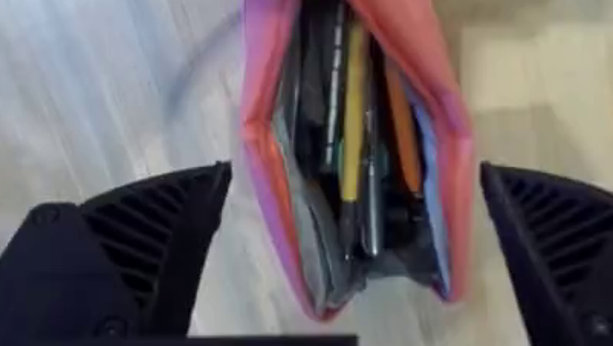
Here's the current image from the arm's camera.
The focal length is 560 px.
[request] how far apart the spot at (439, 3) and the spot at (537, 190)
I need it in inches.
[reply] roughly 6.6 in
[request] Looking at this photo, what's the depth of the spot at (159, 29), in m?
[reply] roughly 0.317 m
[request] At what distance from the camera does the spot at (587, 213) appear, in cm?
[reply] roughly 14.3 cm
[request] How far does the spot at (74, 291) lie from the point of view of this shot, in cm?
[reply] roughly 12.5 cm
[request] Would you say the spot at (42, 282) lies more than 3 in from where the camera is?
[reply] yes
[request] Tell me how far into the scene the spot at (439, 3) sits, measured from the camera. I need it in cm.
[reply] roughly 29.1 cm
